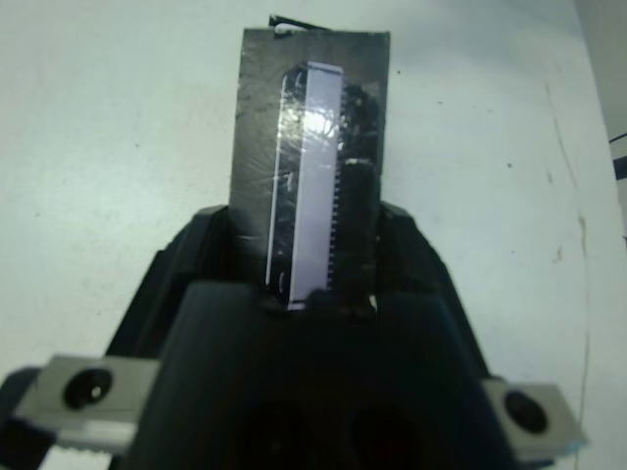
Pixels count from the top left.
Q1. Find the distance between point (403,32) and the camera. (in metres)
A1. 0.17 m

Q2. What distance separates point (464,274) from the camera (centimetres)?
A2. 14 cm

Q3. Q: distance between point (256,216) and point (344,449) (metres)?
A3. 0.07 m

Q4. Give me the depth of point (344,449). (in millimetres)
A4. 38 mm

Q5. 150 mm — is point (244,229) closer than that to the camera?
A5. yes

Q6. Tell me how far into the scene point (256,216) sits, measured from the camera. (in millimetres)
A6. 97 mm

